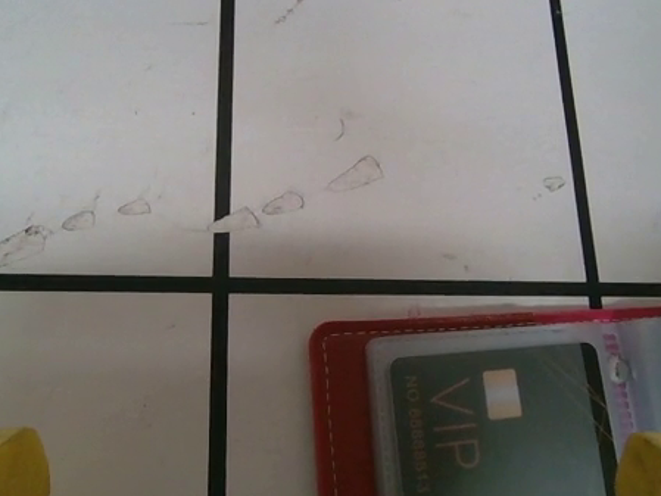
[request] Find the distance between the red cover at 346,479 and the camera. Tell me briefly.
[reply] Roughly 0.128 metres.
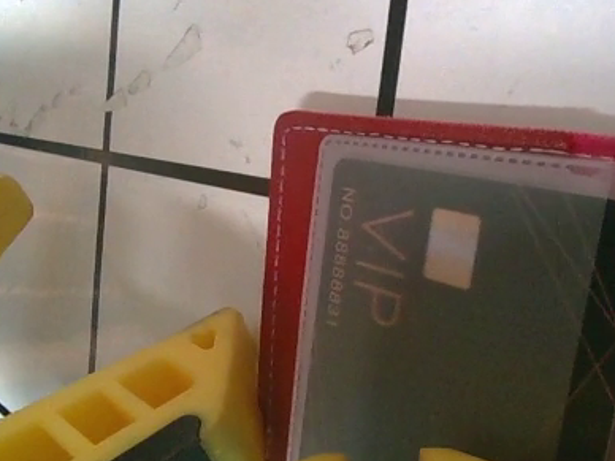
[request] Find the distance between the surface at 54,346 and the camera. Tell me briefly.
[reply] Roughly 0.210 metres.
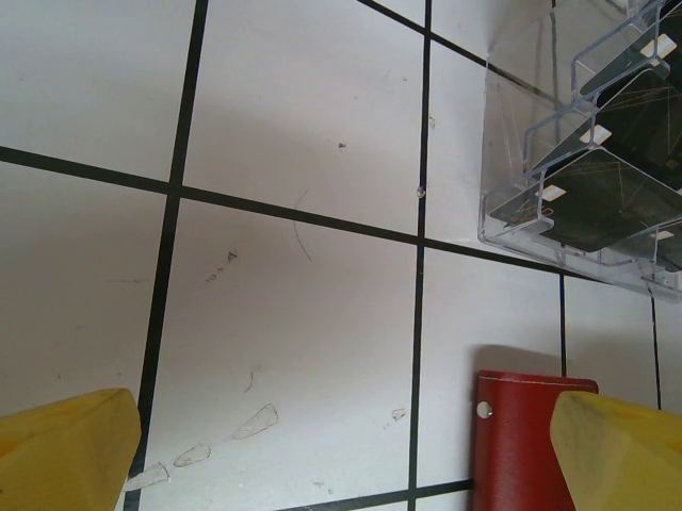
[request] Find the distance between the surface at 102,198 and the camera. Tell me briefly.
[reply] Roughly 0.121 metres.
